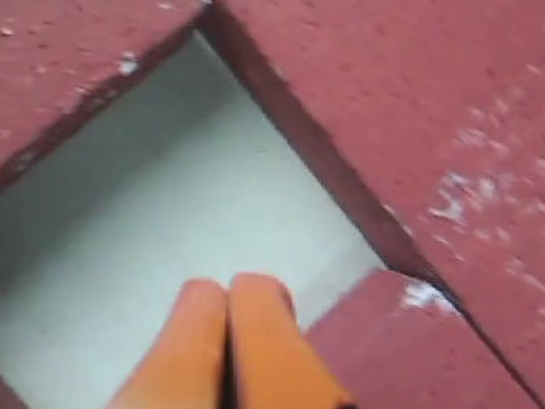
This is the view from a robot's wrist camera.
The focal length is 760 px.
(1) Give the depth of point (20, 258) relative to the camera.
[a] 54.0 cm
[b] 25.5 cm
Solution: b
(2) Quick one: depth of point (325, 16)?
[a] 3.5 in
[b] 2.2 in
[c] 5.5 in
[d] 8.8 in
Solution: d
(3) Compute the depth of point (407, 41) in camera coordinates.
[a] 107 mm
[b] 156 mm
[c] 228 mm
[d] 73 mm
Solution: c
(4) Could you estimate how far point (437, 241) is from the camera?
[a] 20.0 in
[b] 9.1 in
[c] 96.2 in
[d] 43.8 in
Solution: b
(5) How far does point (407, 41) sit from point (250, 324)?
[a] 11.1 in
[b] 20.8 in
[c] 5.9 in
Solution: c
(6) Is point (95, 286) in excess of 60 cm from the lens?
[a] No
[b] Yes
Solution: a
